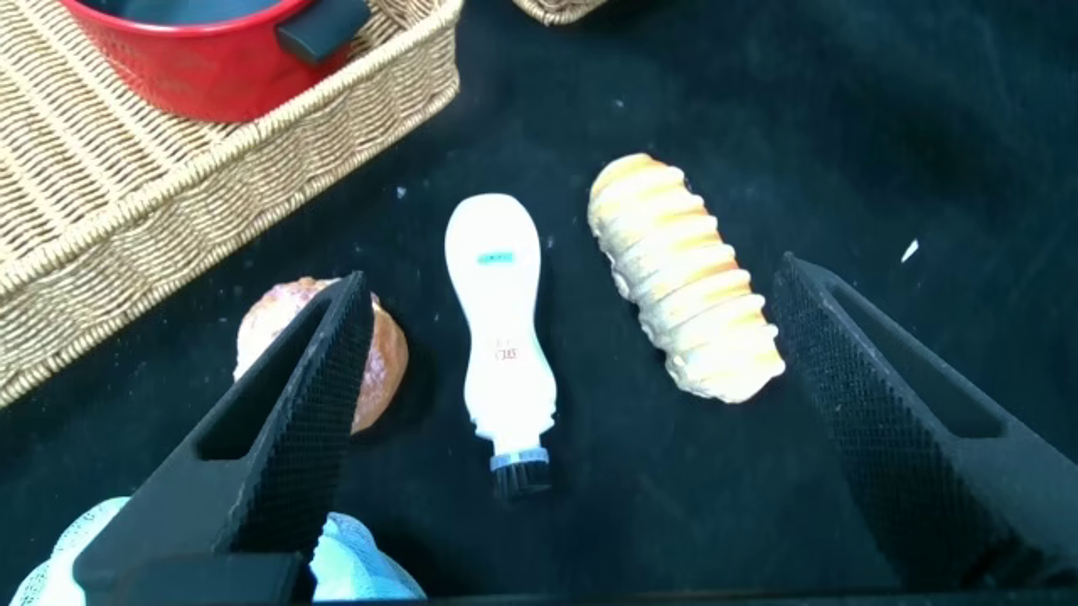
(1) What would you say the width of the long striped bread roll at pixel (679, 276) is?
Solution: 0.06m, roughly.
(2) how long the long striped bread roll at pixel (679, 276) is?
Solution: 0.14m end to end.
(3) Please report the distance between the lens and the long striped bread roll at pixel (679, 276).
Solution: Close to 0.28m.
